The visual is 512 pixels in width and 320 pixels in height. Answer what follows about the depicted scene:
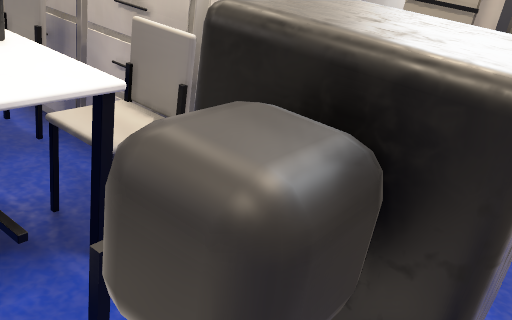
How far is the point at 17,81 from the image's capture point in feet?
5.343

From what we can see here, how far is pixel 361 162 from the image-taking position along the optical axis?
37.8 centimetres

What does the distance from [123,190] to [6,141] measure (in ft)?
9.556

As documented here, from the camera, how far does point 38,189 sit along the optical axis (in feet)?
8.121

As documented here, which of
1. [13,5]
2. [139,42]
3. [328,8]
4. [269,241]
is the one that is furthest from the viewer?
[13,5]

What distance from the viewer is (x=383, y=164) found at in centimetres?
43.3

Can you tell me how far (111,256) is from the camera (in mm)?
371

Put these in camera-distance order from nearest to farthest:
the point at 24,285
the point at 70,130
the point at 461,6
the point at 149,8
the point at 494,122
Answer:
the point at 494,122 → the point at 24,285 → the point at 70,130 → the point at 149,8 → the point at 461,6

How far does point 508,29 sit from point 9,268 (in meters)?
3.252

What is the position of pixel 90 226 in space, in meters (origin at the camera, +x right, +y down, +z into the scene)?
(-0.692, 0.278, 2.054)

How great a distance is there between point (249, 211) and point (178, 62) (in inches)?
76.61

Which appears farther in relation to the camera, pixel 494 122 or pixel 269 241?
pixel 494 122

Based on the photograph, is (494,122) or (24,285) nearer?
(494,122)

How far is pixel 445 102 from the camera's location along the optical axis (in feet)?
1.272

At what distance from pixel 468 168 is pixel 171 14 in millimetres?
2236

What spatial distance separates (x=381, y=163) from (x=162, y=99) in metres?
1.943

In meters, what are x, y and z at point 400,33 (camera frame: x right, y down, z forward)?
(0.139, -0.121, 0.472)

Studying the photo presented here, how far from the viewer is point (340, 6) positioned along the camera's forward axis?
2.024ft

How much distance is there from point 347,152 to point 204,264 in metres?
0.142

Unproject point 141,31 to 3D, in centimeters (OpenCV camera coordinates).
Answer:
(-52.5, -58.9, 225.3)

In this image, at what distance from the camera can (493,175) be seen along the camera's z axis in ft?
1.246

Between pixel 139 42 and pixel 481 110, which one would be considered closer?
pixel 481 110

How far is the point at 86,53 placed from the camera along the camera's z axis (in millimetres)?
3008
